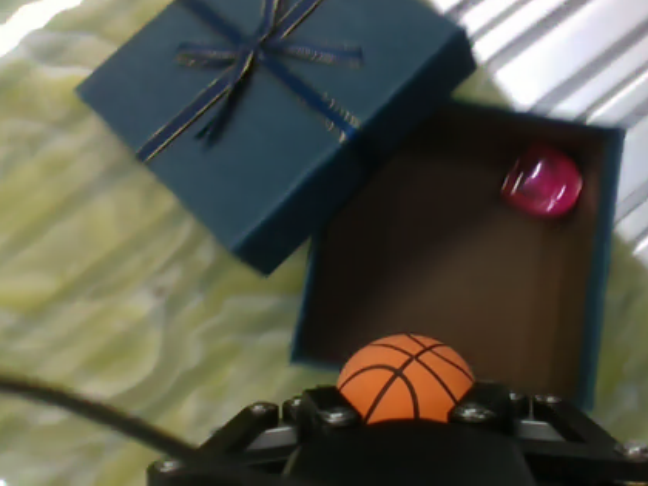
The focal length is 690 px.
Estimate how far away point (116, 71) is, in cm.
36.1
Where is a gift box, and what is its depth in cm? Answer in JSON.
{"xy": [264, 93], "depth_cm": 33.1}
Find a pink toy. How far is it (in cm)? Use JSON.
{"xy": [542, 184], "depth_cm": 39.2}
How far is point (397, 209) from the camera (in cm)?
40.2
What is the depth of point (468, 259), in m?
0.40
